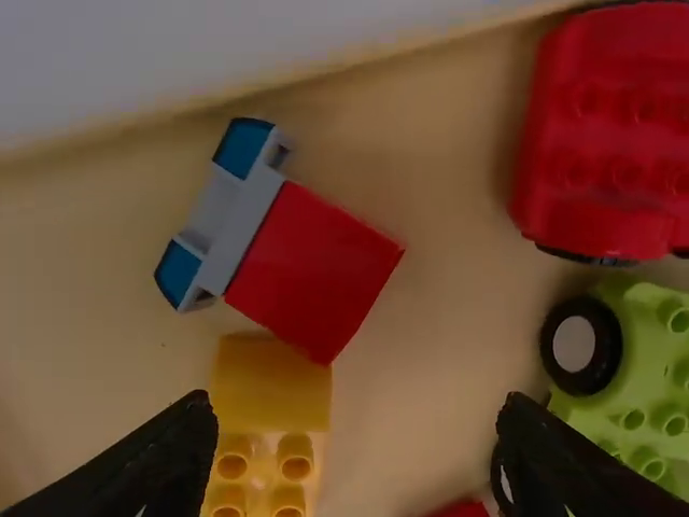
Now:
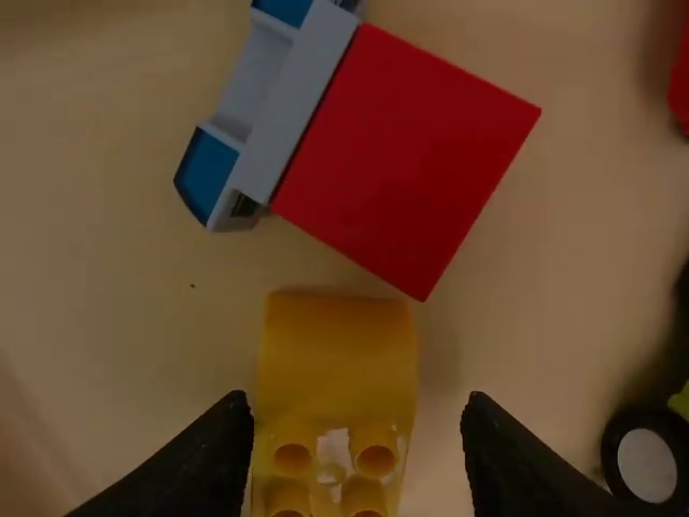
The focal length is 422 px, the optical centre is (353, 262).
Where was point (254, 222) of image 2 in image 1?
[213, 301]
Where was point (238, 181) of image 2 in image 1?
[201, 281]
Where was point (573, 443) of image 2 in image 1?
[469, 460]
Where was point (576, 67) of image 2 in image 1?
[452, 186]
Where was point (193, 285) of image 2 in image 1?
[162, 344]
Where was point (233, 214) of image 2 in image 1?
[197, 300]
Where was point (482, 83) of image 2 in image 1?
[363, 227]
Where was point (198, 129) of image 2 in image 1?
[172, 242]
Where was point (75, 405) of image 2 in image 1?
[65, 441]
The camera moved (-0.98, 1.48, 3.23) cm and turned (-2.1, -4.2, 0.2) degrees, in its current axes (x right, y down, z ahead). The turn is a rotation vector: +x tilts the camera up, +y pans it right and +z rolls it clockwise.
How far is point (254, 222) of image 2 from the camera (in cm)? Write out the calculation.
Same point in image 1: (213, 301)
Lens distortion: small
With the camera's turn undone = (213, 301) rotated by (2.1, 4.2, -0.2) degrees = (247, 285)
Shift in y = 285 - 222 = 63 px
Pixels from centre = 285 - 262 = 23 px
Depth = (focal length × move down - pixels from centre × move ahead) / shift = (422 × 1.48 - 23 × 3.23) / 63 = (624.56 - 74.29) / 63 = 550.27 / 63 = 8.7 cm
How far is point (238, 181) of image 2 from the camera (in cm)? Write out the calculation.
Same point in image 1: (201, 281)
Lens distortion: small
With the camera's turn undone = (201, 281) rotated by (2.1, 4.2, -0.2) degrees = (235, 266)
Shift in y = 266 - 181 = 85 px
Pixels from centre = 266 - 262 = 4 px
Depth = (focal length × move down - pixels from centre × move ahead) / shift = (422 × 1.48 - 4 × 3.23) / 85 = (624.56 - 12.92) / 85 = 611.64 / 85 = 7.2 cm
